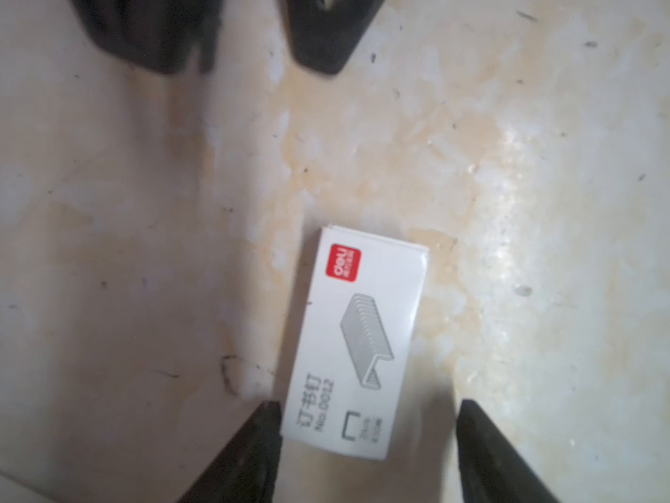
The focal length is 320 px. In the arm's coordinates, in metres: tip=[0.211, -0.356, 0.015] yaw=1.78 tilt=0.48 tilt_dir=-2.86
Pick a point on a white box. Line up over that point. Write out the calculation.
White box: pixel (369, 269)
Going straight down, the gripper lands at: (366, 423)
Offset right in the image: about 0.002 m
Offset up in the image: about 0.044 m
Image right, in the arm's axes = (cos(yaw), sin(yaw)) = (cos(1.78), sin(1.78)) = (-0.208, 0.978)
Image up, in the arm's axes = (-sin(yaw), cos(yaw)) = (-0.978, -0.208)
Move = offset right * image right + offset up * image up = 0.002 * (-0.208, 0.978) + 0.044 * (-0.978, -0.208) = (-0.043, -0.007) m
New position = tip + move = (0.211, -0.356) + (-0.043, -0.007) = (0.168, -0.363) m
Length of the move = sqrt((-0.043)^2 + (-0.007)^2) = 0.044 m
Already lined up (within 0.02 m)? 0.044 >= 0.02, so no
